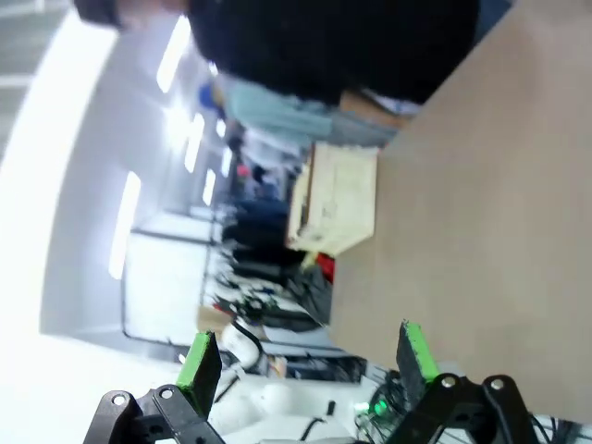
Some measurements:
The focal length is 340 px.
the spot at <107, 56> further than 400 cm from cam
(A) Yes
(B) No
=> B
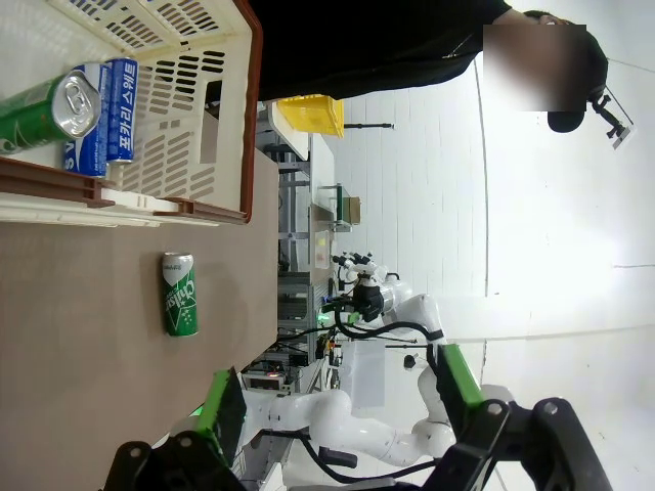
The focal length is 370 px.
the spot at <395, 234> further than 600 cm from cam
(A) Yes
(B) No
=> B
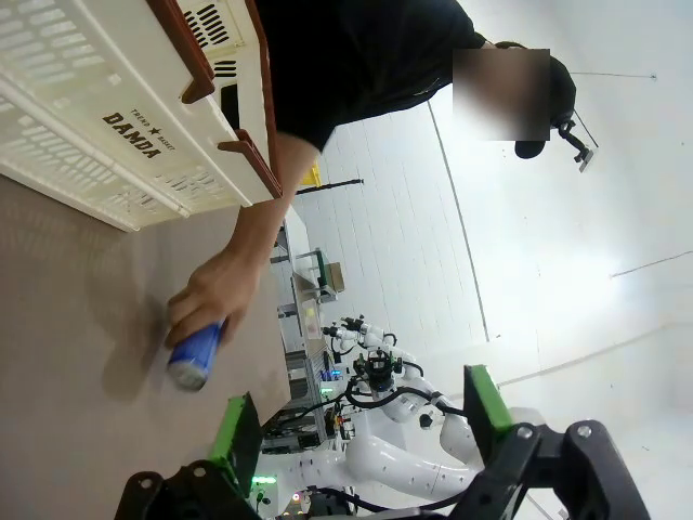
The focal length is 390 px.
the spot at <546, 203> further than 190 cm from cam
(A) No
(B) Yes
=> B
